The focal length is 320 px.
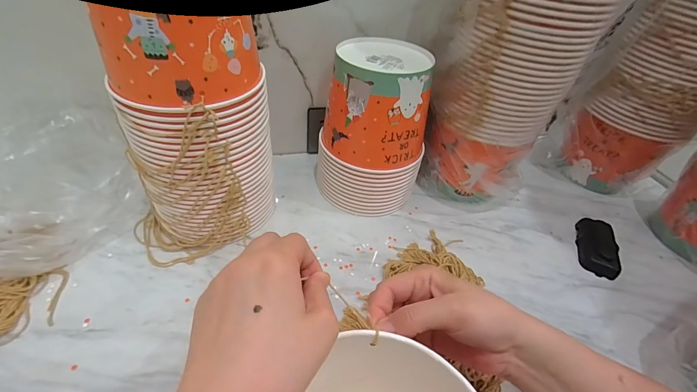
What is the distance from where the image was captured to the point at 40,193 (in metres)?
0.39

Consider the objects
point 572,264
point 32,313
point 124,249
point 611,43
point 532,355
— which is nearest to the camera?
point 532,355

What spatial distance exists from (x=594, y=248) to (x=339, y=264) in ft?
1.27

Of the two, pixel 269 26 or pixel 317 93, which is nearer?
pixel 269 26

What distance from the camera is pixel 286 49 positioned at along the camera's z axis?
0.49 m

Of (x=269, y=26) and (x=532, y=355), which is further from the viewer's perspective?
(x=269, y=26)

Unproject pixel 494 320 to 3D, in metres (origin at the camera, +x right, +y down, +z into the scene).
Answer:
(0.106, 0.090, 0.234)

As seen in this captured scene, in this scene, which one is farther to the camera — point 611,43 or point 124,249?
point 611,43

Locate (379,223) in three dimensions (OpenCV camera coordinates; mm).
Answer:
(49, 43, 512)

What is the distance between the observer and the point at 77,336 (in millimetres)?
343

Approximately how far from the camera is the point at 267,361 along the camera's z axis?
0.531 feet

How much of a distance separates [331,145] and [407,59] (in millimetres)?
156

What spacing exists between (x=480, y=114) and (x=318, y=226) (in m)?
0.28

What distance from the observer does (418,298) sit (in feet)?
0.88

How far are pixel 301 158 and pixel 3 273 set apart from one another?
41.9cm

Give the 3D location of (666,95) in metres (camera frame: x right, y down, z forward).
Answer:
(0.477, -0.151, 0.487)

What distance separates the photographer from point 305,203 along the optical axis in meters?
0.52

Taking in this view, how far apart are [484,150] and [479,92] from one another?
77mm

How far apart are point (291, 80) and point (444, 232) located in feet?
1.13

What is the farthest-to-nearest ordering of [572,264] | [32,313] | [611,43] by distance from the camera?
1. [611,43]
2. [572,264]
3. [32,313]

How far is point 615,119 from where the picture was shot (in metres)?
0.54

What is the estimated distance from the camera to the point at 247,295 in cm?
18.2

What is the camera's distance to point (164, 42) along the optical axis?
0.28 m
